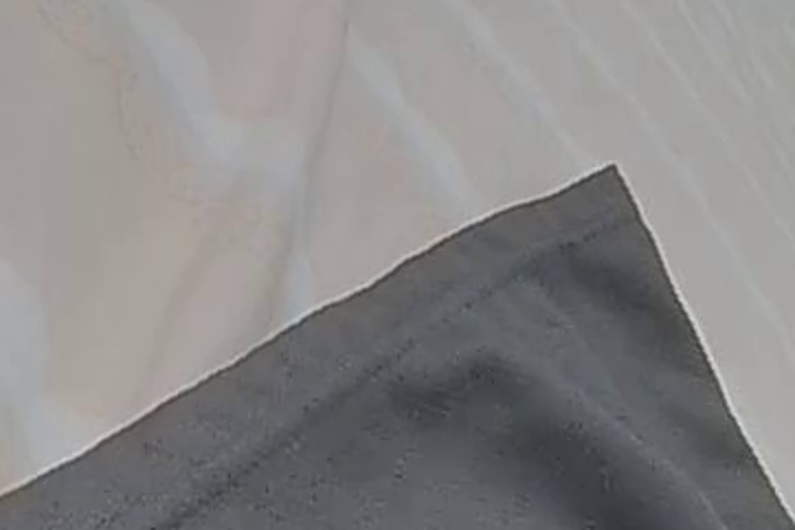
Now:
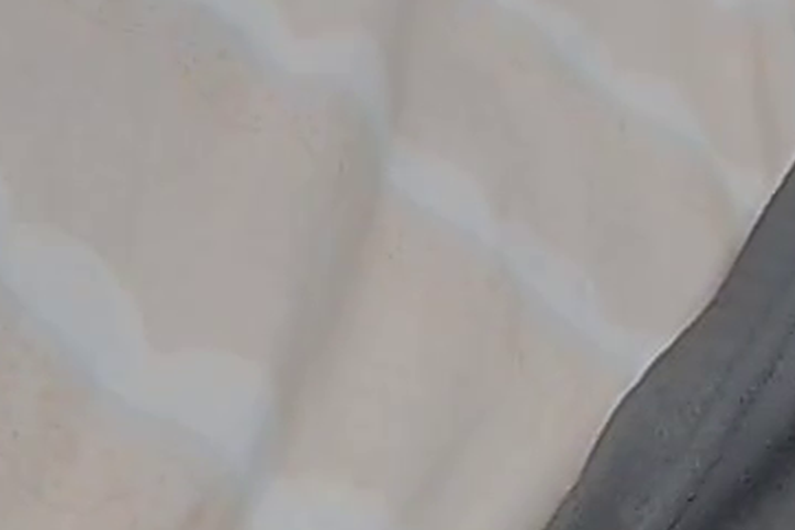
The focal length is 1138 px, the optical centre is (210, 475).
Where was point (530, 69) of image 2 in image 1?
out of view
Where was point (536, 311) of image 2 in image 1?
out of view
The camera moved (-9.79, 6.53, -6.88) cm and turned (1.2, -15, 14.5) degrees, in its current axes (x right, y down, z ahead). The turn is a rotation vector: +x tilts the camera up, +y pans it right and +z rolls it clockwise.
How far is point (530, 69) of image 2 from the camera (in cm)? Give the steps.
Match in image 1: out of view, so can't triangulate
Estimated depth ≈ 23.4 cm
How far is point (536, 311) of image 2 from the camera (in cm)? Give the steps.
Match in image 1: out of view, so can't triangulate
Estimated depth ≈ 19.4 cm
